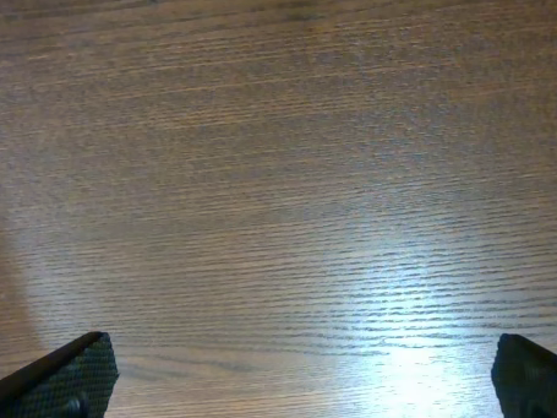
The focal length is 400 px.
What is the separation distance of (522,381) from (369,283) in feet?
0.394

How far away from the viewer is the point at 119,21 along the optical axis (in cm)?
16.1

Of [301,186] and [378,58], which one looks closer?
[378,58]

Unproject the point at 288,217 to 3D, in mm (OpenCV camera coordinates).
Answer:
(5, 4, 189)

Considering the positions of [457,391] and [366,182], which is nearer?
[366,182]

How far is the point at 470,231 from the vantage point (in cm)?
18.9

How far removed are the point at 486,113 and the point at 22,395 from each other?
18.3 cm

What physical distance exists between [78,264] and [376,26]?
17.6 centimetres

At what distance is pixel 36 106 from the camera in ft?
0.570

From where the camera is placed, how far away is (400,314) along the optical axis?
0.207 metres

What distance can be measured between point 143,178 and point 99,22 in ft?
0.214

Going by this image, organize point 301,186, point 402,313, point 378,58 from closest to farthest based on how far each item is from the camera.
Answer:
point 378,58 → point 301,186 → point 402,313

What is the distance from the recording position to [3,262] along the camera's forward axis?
201 mm

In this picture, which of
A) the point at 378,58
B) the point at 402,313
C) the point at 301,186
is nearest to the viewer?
the point at 378,58

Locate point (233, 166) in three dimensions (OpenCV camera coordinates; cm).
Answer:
(-2.0, -1.9, 18.1)

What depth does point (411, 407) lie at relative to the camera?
0.229m

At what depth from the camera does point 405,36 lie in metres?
0.159

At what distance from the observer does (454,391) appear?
0.737 ft

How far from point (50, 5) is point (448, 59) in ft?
0.531

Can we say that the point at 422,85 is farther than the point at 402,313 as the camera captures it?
No

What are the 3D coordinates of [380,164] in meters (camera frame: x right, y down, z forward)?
(0.047, -0.020, 0.178)

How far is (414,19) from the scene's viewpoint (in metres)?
0.157

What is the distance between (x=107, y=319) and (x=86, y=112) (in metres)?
0.106
